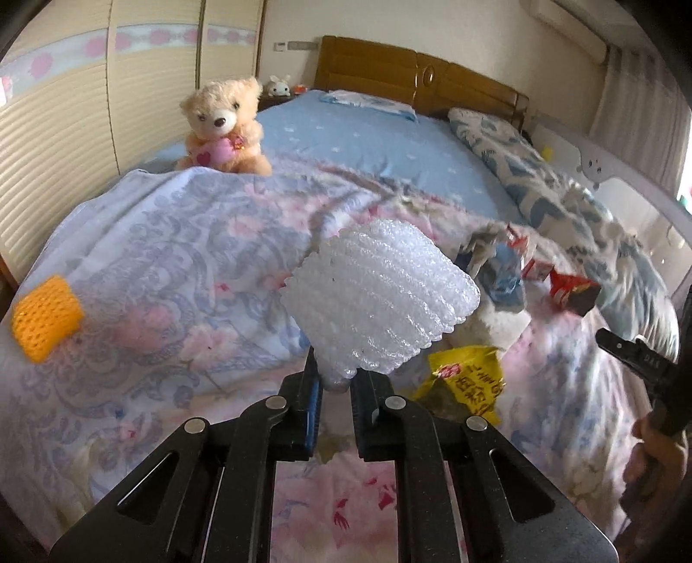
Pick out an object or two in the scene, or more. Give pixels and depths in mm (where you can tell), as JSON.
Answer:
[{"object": "orange foam net", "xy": [45, 318]}, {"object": "teddy bear", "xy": [224, 126], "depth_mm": 343}, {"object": "yellow wrapper", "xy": [467, 376], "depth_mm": 138}, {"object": "blue sheet", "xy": [367, 138], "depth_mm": 895}, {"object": "white foam net sleeve", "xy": [380, 299]}, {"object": "flowered quilt", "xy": [173, 269], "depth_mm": 223}]

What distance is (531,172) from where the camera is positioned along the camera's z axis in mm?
844

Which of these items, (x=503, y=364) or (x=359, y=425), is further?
(x=503, y=364)

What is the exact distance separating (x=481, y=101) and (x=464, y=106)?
16.4 centimetres

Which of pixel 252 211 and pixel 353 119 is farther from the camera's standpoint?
pixel 353 119

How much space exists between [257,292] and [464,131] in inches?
63.74

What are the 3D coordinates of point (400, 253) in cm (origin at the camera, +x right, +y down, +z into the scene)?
(2.8, -1.3, 10.8)

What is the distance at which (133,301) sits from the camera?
19.0 cm

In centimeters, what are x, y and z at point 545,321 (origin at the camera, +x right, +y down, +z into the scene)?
(24.2, 4.3, 23.3)

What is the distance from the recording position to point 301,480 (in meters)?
0.122

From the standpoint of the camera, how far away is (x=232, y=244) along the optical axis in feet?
0.841

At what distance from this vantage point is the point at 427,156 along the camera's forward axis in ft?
2.837

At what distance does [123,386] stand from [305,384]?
0.509 ft

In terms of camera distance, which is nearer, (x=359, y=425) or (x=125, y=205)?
(x=359, y=425)

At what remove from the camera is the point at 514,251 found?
181 mm

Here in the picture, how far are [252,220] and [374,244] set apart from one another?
21.7 cm

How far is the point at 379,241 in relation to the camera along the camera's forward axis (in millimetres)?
110

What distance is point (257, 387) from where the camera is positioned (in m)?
0.158
